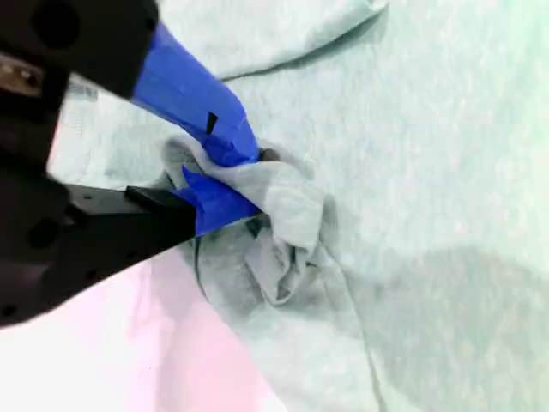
pale green cloth in view	Yes.
